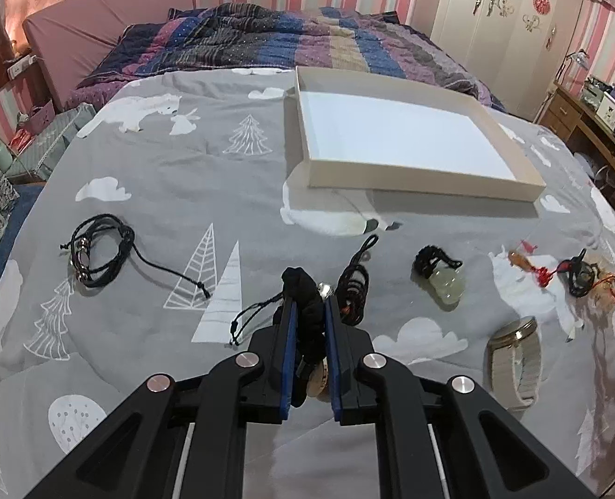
Quick one: depth of pixel (293,242), in inches?
9.1
I'd like to know the distance between the open white box seen at (408,143) and pixel (287,215). Answer in inches.
7.9
From where the camera is, is the striped quilt seen at (273,41) the more distant one compared to the red-tasselled charm seen at (531,264)? Reply YES or NO.
YES
what depth is the open white box seen at (408,143) at
Answer in inches.
13.2
What depth would a depth sensor at the camera report for the pale jade pendant seen at (447,285), in inches?
8.5
I want to know how far pixel (176,127) is from the camera. Answer in inches.
12.2
